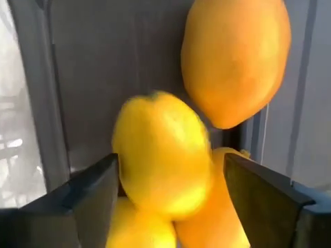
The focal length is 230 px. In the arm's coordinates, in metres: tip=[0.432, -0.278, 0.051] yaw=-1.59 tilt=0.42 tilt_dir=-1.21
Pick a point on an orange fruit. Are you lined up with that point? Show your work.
Orange fruit: at (236, 63)
Going straight down, the gripper lands at: (175, 162)
Gap right in the picture ≈ 0.027 m
Gap up in the picture ≈ 0.048 m
Picture right, in the arm's axes = (cos(yaw), sin(yaw)) = (cos(-1.59), sin(-1.59)) = (-0.019, -1.000)
Picture up, in the arm's axes = (-sin(yaw), cos(yaw)) = (1.000, -0.019)
Move = gap right * picture right + gap up * picture up = 0.027 * (-0.019, -1.000) + 0.048 * (1.000, -0.019) = (0.047, -0.028) m
Goal = tip + move = (0.432, -0.278) + (0.047, -0.028) = (0.479, -0.306) m
Distance to move = sqrt(0.047^2 + (-0.028)^2) = 0.055 m
Lined up (within 0.02 m)? 0.055 >= 0.02, so no
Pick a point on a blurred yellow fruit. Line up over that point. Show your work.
Blurred yellow fruit: at (161, 155)
Going straight down, the gripper lands at: (175, 162)
Gap right in the picture ≈ -0.010 m
Gap up in the picture ≈ 0.007 m
Picture right, in the arm's axes = (cos(yaw), sin(yaw)) = (cos(-1.59), sin(-1.59)) = (-0.019, -1.000)
Picture up, in the arm's axes = (-sin(yaw), cos(yaw)) = (1.000, -0.019)
Move = gap right * picture right + gap up * picture up = -0.010 * (-0.019, -1.000) + 0.007 * (1.000, -0.019) = (0.007, 0.010) m
Goal = tip + move = (0.432, -0.278) + (0.007, 0.010) = (0.439, -0.268) m
Distance to move = sqrt(0.007^2 + 0.010^2) = 0.012 m
Lined up to begin with (within 0.02 m)? 0.012 < 0.02, so yes
